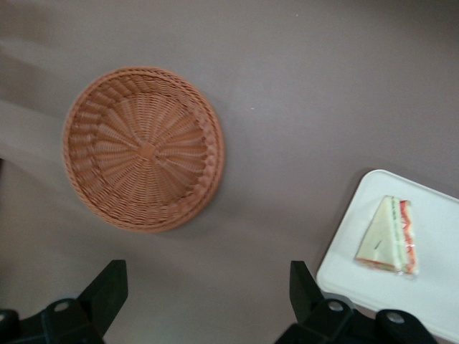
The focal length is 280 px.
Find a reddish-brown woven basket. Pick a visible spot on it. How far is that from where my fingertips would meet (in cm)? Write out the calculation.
Where the fingertips would meet: pixel (210, 264), depth ~ 16.3 cm
Reddish-brown woven basket: pixel (144, 139), depth ~ 52.6 cm
Forward = object depth - fingertip depth = 52.6 - 16.3 = 36.3 cm
Right of the fingertips ~ -15.3 cm
Down from the fingertips ~ -12.1 cm
Total distance = sqrt(forward**2 + right**2 + down**2) = sqrt(36.3**2 + (-15.3)**2 + (-12.1)**2) = 41.2 cm
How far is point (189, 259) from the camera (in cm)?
56.8
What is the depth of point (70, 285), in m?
0.591
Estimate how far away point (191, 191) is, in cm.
52.4
